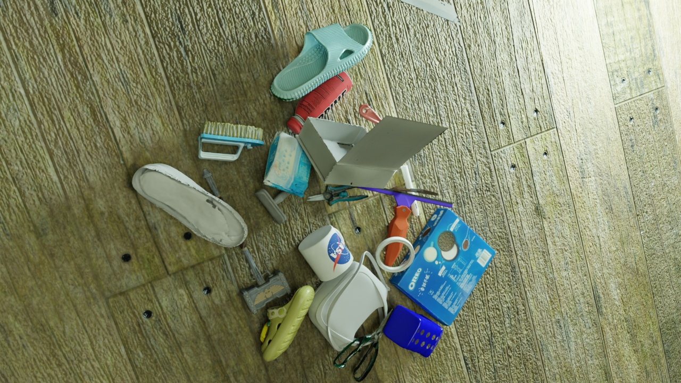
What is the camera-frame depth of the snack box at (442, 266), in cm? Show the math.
Opposite edges: (468, 226), (417, 305)
Real span across the line of sight ~ 23.9 cm
Span in pixels = sqrt((468 - 417)**2 + (305 - 226)**2) = 94 px
Focal length ~ 490 px
Depth = focal length * real span / span in pixels = 490 * 23.9 / 94 = 124.6 cm
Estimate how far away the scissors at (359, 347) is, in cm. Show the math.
Opposite edges: (333, 365), (392, 310)
Real span across the line of sight ~ 19.4 cm
Span in pixels = sqrt((392 - 333)**2 + (365 - 310)**2) = 81 px
Depth = focal length * real span / span in pixels = 490 * 19.4 / 81 = 117.4 cm
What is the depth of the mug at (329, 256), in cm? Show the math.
Opposite edges: (313, 231), (342, 273)
Real span across the line of sight ~ 11.6 cm
Span in pixels = sqrt((342 - 313)**2 + (273 - 231)**2) = 51 px
Depth = focal length * real span / span in pixels = 490 * 11.6 / 51 = 111.5 cm
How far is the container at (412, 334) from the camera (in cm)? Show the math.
Opposite edges: (388, 318), (438, 342)
Real span across the line of sight ~ 13.4 cm
Span in pixels = sqrt((438 - 388)**2 + (342 - 318)**2) = 55 px
Depth = focal length * real span / span in pixels = 490 * 13.4 / 55 = 119.4 cm
